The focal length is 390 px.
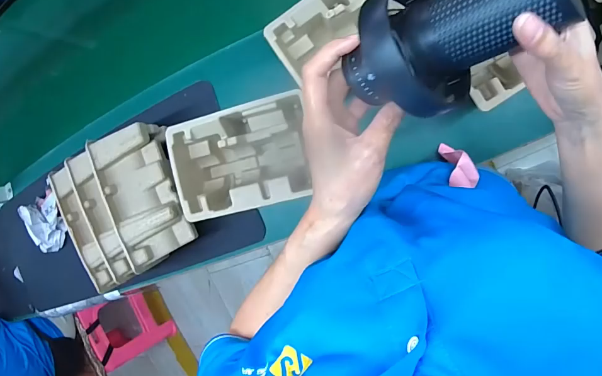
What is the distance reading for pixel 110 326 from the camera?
1.763 m

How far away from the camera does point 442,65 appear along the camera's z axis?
8.83 inches

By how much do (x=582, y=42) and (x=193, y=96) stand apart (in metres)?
0.610

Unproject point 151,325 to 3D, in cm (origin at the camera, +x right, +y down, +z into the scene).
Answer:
(-66.2, 58.8, 150.0)

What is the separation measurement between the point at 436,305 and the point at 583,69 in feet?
0.554

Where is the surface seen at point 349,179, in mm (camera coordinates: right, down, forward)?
(37, -6, 287)

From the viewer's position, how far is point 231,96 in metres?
0.656

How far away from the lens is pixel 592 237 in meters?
0.262

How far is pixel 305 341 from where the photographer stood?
0.755 feet

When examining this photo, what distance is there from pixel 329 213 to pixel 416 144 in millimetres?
345

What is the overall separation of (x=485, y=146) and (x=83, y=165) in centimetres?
68.1

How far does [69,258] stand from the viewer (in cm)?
80.6

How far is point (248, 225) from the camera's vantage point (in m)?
0.658

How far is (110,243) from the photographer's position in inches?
23.16

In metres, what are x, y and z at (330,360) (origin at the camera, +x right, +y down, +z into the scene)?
(0.012, 0.101, 0.211)

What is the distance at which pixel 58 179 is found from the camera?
58.9 centimetres
